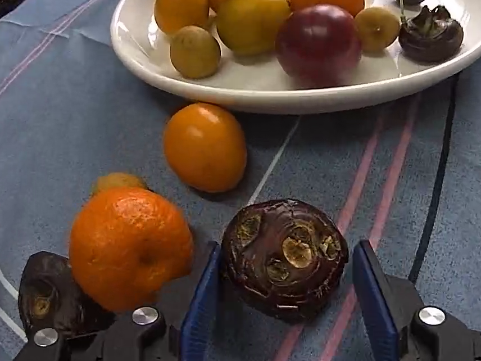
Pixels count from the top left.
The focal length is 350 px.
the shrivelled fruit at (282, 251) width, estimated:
42 mm.
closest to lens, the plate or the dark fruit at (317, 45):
The dark fruit.
